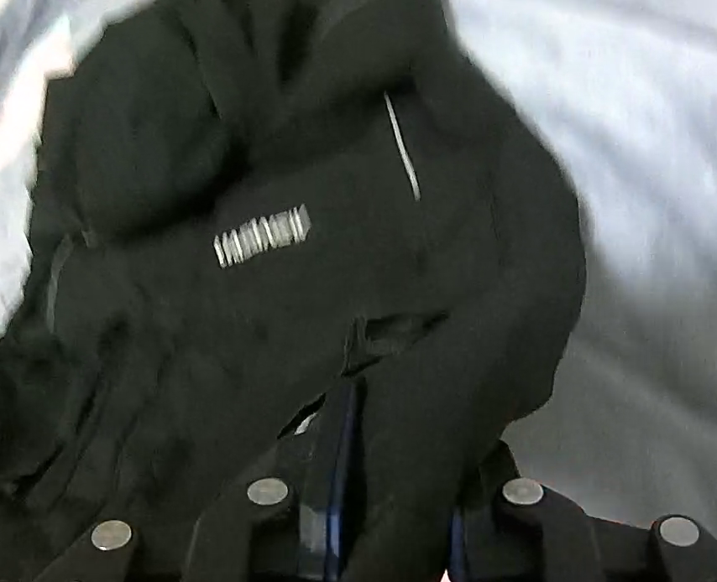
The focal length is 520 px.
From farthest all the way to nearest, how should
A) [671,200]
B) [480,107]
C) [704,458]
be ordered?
1. [480,107]
2. [671,200]
3. [704,458]

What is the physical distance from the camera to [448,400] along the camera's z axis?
0.10 metres

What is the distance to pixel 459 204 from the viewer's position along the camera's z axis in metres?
0.24

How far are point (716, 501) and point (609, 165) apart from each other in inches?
6.53

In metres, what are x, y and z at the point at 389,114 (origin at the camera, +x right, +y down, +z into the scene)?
(0.017, -0.100, 0.281)

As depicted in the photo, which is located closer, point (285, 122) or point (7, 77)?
point (285, 122)

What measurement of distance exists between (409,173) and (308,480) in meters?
0.21

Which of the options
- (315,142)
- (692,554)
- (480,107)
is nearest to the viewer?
(692,554)

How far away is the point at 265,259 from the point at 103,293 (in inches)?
6.20

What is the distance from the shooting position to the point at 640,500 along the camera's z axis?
0.596 feet

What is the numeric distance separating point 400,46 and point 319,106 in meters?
0.06

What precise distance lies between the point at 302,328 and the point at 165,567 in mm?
196

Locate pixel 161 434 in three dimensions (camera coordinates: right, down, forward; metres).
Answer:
(-0.115, 0.085, 0.280)

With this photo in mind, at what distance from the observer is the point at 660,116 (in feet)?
0.72

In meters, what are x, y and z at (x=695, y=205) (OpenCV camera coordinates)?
(0.157, -0.038, 0.202)

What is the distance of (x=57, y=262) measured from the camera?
0.41 m

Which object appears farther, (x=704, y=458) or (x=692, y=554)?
(x=704, y=458)

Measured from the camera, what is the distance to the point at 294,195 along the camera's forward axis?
29.8 centimetres

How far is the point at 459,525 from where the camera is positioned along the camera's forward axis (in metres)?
0.08

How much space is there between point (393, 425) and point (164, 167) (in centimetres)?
29.0

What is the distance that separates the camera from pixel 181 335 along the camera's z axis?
302 millimetres

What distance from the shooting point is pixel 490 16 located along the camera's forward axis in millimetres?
299

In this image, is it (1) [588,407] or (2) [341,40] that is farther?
(2) [341,40]
